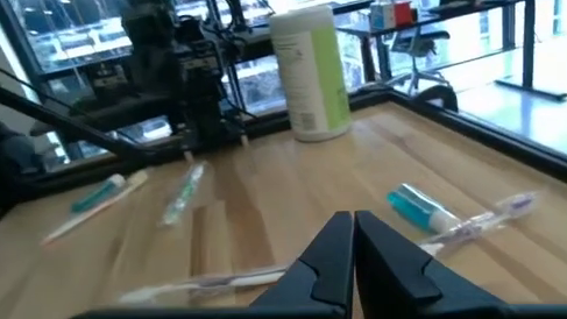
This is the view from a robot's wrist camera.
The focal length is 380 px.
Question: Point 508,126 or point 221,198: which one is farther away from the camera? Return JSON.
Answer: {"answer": "point 508,126"}

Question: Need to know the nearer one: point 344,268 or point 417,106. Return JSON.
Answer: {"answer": "point 344,268"}

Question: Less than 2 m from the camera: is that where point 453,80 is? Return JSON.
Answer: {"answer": false}

